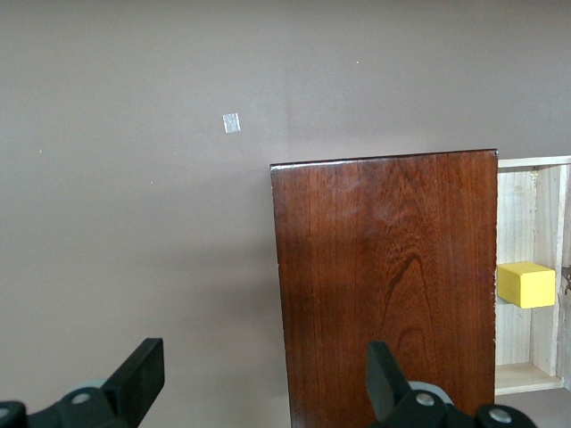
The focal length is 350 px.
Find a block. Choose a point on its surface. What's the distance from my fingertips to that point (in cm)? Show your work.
Where the fingertips would meet: pixel (266, 348), depth ≈ 16.4 cm
Block: pixel (525, 284), depth ≈ 45.3 cm
Forward = object depth - fingertip depth = 45.3 - 16.4 = 28.9 cm
Right of the fingertips ≈ 32.4 cm
Down from the fingertips ≈ 2.6 cm
Distance = √(forward² + right² + down²) = √(28.9² + 32.4² + 2.6²) = 43.5 cm
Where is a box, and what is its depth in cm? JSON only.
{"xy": [384, 276], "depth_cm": 39.7}
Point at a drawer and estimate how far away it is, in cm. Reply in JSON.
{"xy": [515, 343], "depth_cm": 52.2}
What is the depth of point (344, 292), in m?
0.397
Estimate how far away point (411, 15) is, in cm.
55.8
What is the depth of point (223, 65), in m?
0.555
